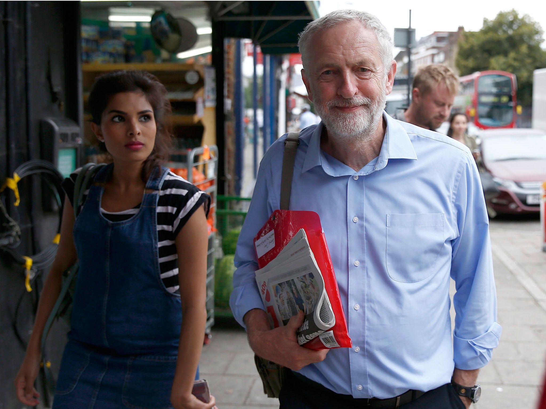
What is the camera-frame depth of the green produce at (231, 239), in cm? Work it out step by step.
Opposite edges: (233, 229), (226, 254)
Real size parallel to the image plane: about 25.1 cm
Apparent size = sqrt((233 - 226)^2 + (254 - 229)^2) = 26 px
Focal length: about 550 px
Distance from the camera = focal length * real size / apparent size = 550 * 25.1 / 26 = 531.0 cm
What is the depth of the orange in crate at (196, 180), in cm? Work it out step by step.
Opposite edges: (170, 167), (206, 189)
Real size parallel to the image plane: about 32.2 cm
Apparent size = sqrt((206 - 170)^2 + (189 - 167)^2) = 42 px
Distance from the camera = focal length * real size / apparent size = 550 * 32.2 / 42 = 421.7 cm
